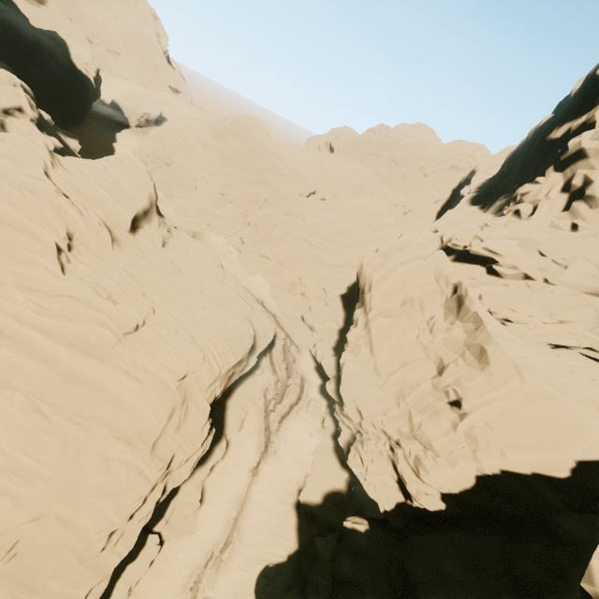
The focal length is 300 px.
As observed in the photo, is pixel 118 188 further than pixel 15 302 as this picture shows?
Yes

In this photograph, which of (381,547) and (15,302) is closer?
(15,302)

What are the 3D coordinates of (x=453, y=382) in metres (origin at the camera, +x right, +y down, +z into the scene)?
(8.74, 4.70, 17.00)

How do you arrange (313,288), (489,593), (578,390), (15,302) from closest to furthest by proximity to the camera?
(489,593) → (578,390) → (15,302) → (313,288)

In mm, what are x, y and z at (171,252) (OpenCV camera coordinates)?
(-10771, -3985, 25250)

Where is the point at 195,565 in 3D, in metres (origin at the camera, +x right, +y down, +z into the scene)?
(-6.91, 17.64, 19.84)

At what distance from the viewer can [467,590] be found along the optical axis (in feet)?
39.4

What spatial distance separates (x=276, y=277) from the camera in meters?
40.0

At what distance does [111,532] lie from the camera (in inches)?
554

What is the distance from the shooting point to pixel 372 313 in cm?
2248

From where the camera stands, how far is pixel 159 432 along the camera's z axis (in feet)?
51.1

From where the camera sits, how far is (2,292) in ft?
49.3

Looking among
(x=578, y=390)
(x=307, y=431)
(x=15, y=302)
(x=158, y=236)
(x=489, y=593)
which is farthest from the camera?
(x=307, y=431)

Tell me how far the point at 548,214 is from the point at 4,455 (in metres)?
30.4

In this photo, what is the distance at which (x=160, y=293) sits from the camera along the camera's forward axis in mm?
20766

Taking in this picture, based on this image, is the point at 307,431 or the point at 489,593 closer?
the point at 489,593

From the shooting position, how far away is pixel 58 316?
49.4ft

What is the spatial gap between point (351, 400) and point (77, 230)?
70.5 feet

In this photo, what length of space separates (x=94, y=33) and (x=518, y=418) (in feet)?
368

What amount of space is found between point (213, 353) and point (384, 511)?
46.4 ft

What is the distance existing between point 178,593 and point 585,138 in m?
35.6

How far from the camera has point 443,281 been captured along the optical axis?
63.4 ft

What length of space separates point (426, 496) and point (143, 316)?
60.4 ft
